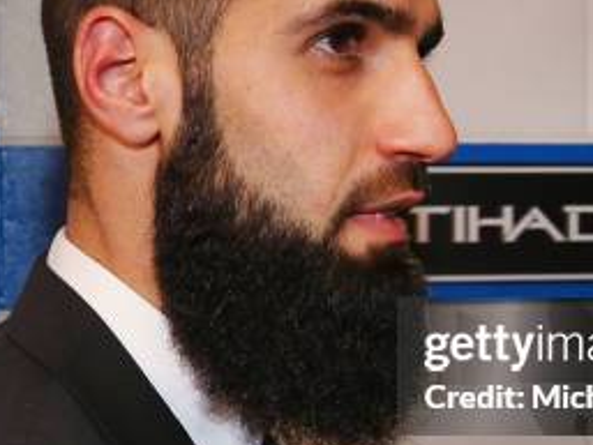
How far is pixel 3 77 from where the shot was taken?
1531mm

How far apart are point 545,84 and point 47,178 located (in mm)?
684

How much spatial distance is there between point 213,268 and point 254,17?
192 millimetres

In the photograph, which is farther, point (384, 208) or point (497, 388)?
point (497, 388)

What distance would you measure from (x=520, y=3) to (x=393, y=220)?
0.77m

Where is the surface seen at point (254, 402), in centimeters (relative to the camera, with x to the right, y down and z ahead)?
(-3, 14, 94)

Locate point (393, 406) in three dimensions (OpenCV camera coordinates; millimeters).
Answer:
(86, 164, 1060)

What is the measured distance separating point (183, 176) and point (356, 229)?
0.47ft

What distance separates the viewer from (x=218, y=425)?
0.94 m

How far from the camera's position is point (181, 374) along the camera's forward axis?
0.92 meters

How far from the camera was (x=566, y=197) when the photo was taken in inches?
64.2

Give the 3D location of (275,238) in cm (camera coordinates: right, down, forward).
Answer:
(-2, 1, 92)

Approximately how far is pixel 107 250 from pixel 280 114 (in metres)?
0.17

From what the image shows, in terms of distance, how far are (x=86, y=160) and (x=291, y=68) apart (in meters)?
0.18

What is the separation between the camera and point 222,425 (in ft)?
3.08

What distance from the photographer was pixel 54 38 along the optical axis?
0.97 metres

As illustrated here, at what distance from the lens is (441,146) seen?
2.99 feet

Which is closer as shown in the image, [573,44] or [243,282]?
[243,282]

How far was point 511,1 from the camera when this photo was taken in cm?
163

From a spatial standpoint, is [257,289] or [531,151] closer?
[257,289]

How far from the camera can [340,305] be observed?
3.10ft
